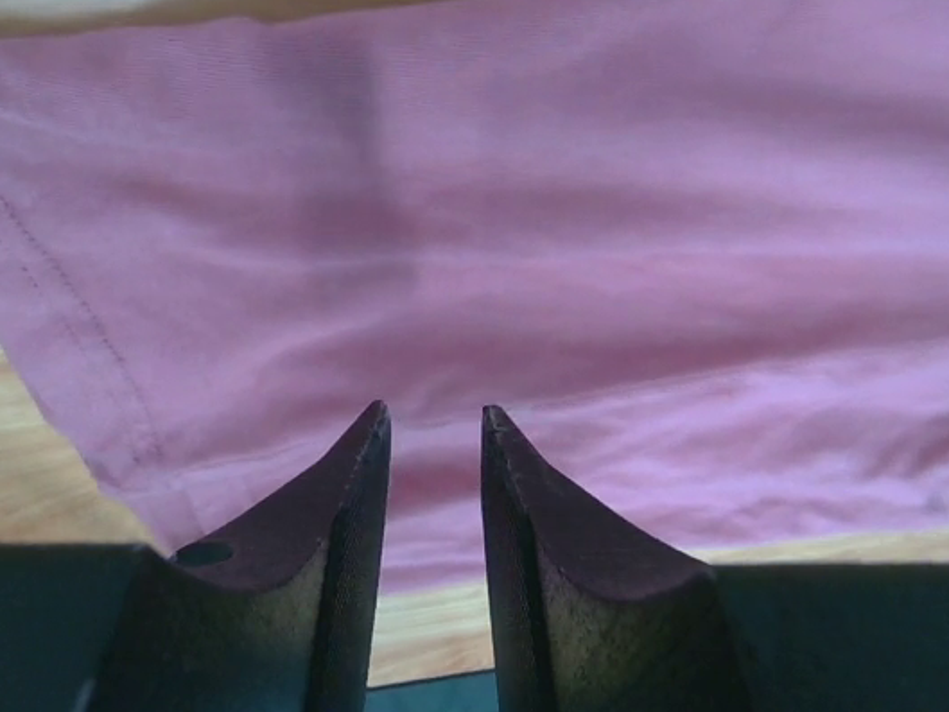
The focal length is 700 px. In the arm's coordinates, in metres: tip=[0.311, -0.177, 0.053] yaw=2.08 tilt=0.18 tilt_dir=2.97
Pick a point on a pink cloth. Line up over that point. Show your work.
Pink cloth: pixel (668, 208)
Where the gripper would land: (418, 308)
Gap right in the picture ≈ 0.058 m
Gap up in the picture ≈ 0.028 m
Picture right, in the arm's axes = (cos(yaw), sin(yaw)) = (cos(2.08), sin(2.08)) = (-0.487, 0.873)
Picture up, in the arm's axes = (-sin(yaw), cos(yaw)) = (-0.873, -0.487)
Move = gap right × picture right + gap up × picture up = 0.058 × (-0.487, 0.873) + 0.028 × (-0.873, -0.487) = (-0.053, 0.037) m
Goal = tip + move = (0.311, -0.177) + (-0.053, 0.037) = (0.258, -0.140) m
Distance to move = √((-0.053)² + 0.037²) = 0.065 m
Already lined up (within 0.02 m)? 0.065 ≥ 0.02, so no
